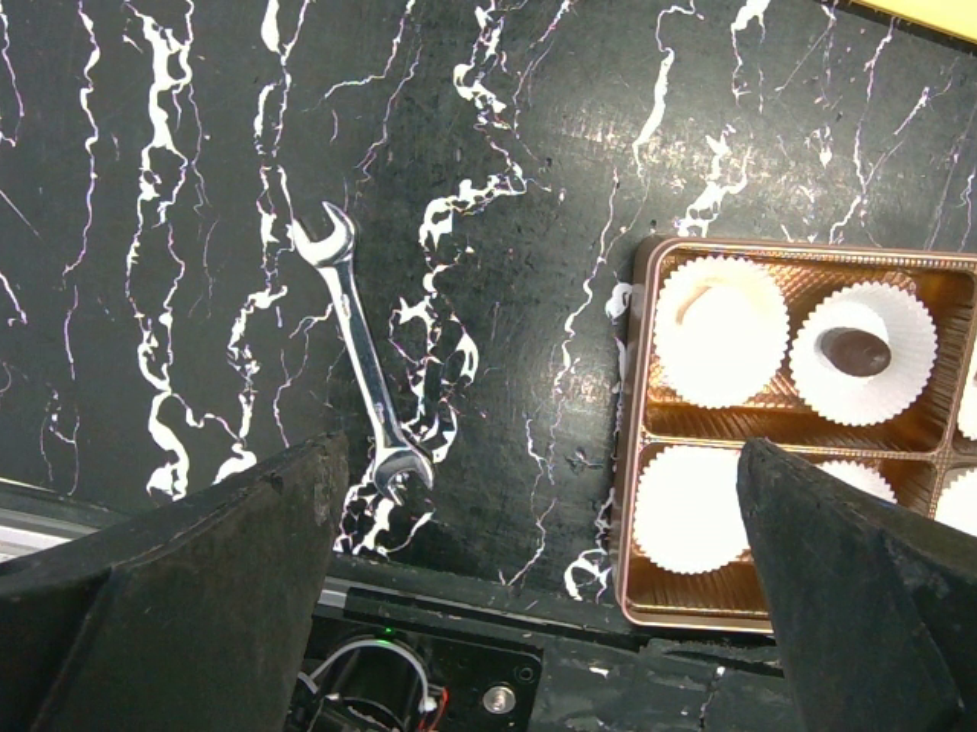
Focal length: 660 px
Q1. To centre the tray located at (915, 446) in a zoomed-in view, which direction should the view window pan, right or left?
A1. Right

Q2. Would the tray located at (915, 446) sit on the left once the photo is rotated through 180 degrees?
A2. Yes

